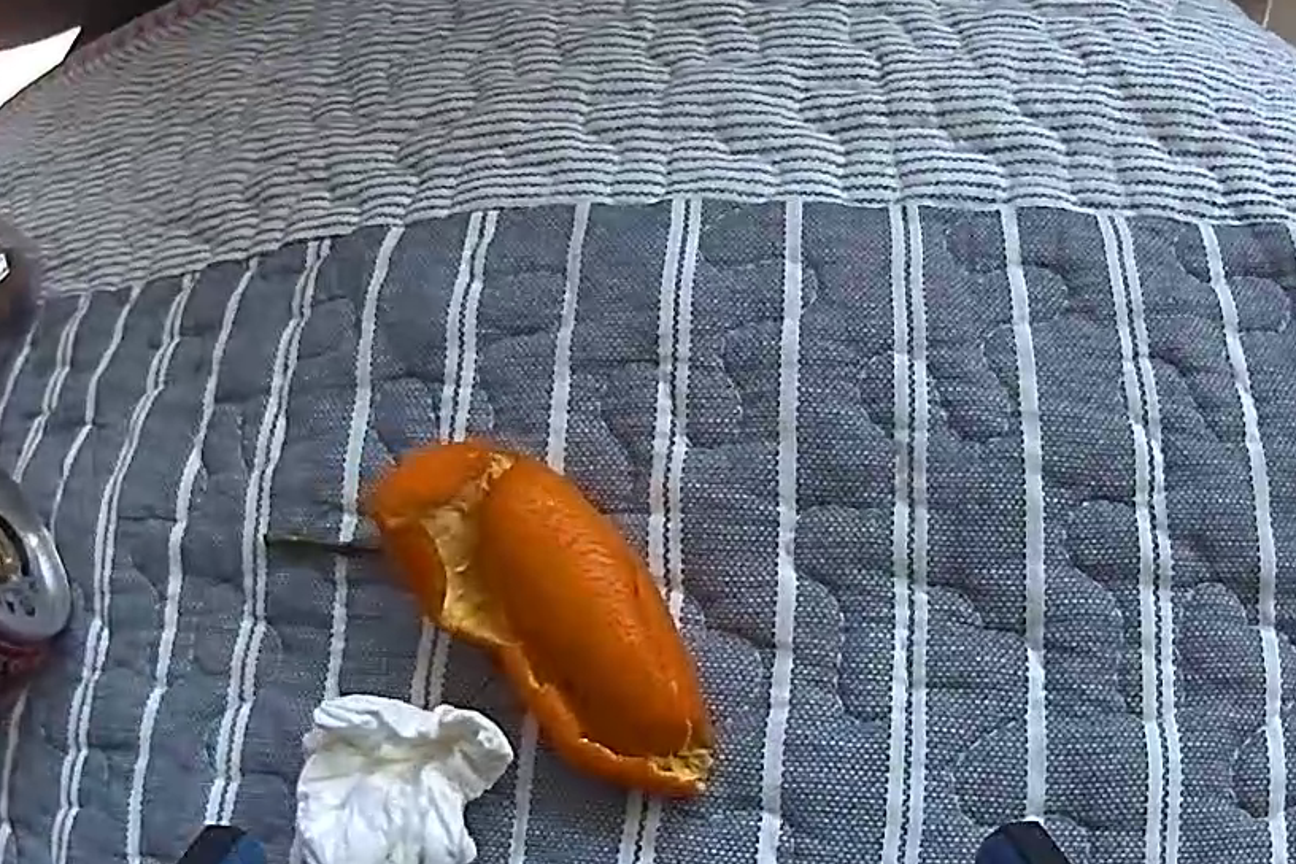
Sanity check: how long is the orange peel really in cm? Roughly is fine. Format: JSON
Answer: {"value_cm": 7}
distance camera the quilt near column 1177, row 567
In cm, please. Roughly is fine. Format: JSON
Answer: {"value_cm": 15}
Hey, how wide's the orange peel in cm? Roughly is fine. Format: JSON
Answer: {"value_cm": 3}
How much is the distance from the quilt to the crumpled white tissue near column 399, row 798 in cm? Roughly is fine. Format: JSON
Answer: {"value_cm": 13}
